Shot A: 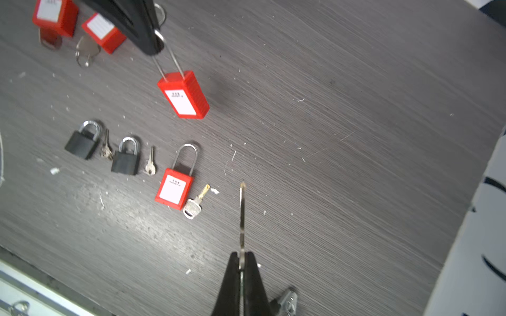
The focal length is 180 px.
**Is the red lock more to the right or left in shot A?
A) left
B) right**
A

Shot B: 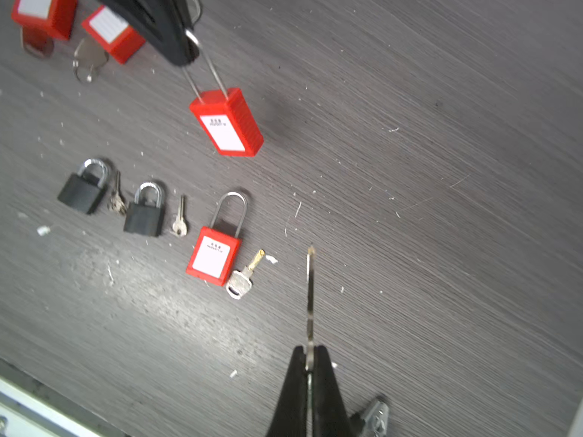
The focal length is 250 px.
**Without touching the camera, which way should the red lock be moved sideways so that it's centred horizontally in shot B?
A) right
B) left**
A

